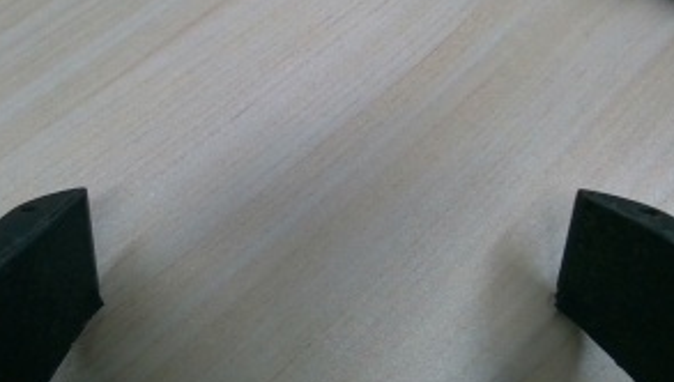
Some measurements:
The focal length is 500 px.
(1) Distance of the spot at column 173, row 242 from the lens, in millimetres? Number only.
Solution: 101
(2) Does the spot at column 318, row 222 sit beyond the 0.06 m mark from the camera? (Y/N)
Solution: Y.
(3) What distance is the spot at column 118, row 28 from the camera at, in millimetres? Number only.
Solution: 121
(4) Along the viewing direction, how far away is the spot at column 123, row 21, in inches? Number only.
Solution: 4.8
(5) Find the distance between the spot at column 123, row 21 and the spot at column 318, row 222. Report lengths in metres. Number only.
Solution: 0.073
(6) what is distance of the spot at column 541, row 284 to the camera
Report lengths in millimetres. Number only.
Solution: 106
